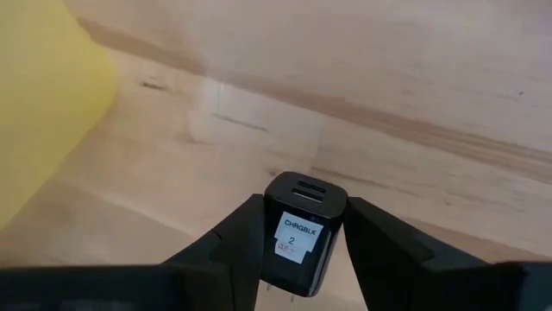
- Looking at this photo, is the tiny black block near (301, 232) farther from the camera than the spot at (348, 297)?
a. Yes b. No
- b
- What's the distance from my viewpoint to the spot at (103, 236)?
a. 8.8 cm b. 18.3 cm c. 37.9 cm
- b
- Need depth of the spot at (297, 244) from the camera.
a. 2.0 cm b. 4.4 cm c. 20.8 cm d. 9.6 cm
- d
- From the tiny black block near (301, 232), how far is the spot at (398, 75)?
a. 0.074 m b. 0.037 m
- a
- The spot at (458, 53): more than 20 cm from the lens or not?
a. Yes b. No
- b
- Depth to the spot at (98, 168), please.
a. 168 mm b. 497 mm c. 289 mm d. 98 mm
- a
